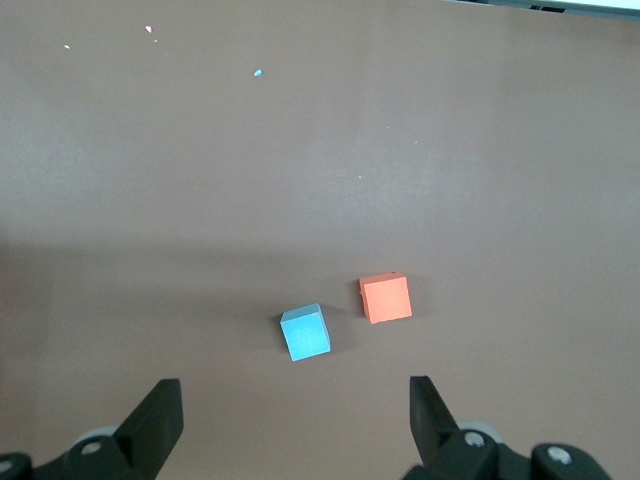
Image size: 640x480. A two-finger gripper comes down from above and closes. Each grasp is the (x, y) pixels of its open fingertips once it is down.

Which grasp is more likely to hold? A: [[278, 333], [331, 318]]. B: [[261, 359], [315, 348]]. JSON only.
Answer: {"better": "A", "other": "finger_hits_object"}

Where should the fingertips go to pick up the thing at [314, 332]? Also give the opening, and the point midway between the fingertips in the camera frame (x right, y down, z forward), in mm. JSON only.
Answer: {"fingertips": [[281, 337], [330, 322]], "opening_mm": 79, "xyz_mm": [-25, 135, 592]}

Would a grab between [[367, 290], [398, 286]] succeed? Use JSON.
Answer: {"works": false, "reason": "too_narrow"}

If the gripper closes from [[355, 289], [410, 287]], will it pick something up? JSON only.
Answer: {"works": true}

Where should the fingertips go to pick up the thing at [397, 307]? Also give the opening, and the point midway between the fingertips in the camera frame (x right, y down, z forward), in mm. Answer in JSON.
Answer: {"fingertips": [[357, 300], [410, 290]], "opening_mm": 83, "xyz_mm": [94, 81, 587]}

